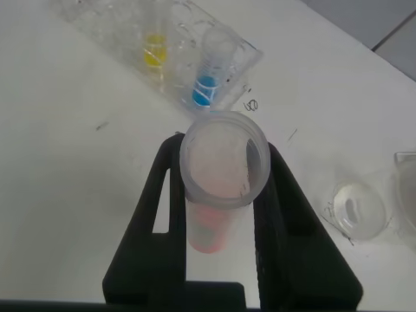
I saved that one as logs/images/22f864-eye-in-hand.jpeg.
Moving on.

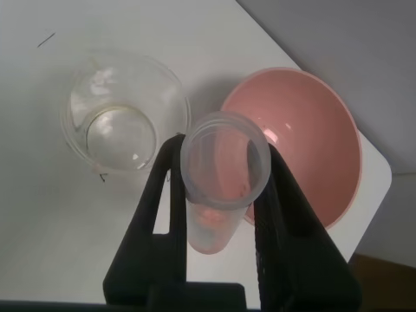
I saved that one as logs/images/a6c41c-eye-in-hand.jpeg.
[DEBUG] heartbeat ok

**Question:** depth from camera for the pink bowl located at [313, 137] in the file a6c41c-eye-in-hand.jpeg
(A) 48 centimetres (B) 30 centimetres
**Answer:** B

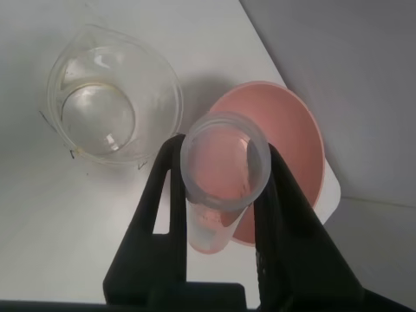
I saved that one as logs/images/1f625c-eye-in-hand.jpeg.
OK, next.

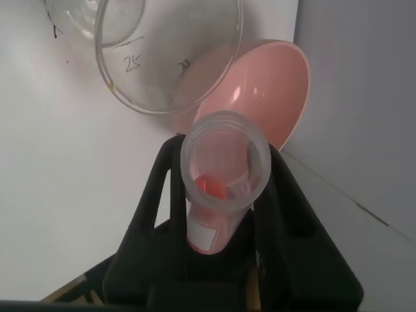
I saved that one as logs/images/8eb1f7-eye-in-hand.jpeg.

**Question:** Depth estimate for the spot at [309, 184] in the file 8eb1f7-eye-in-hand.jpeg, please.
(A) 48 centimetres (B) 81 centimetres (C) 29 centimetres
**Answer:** A

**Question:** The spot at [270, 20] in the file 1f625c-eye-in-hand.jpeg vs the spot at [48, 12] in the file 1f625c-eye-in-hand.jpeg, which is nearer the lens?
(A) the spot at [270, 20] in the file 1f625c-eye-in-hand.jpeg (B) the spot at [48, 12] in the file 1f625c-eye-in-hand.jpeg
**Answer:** B

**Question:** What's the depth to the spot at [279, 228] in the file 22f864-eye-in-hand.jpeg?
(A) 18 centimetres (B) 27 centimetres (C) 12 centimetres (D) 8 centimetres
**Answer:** D

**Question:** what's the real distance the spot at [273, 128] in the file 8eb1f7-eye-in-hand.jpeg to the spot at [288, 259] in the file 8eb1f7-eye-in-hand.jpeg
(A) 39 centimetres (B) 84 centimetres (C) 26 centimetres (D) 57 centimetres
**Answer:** C

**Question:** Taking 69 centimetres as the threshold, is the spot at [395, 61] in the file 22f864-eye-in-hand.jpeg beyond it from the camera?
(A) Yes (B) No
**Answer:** B

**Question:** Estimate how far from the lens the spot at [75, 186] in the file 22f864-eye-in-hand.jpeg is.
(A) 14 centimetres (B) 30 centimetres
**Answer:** B

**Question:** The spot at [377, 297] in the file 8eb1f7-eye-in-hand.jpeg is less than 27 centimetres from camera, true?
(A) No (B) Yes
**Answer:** A

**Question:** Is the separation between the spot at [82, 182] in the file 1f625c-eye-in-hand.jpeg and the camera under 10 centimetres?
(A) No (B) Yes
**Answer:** A

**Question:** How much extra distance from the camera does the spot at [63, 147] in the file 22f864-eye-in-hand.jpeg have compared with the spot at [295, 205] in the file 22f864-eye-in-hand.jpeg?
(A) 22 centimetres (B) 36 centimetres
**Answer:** A

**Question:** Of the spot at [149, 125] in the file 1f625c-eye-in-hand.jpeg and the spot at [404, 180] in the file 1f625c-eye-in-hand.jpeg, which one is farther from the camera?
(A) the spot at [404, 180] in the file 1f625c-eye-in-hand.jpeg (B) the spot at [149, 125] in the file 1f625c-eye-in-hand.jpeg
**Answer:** A

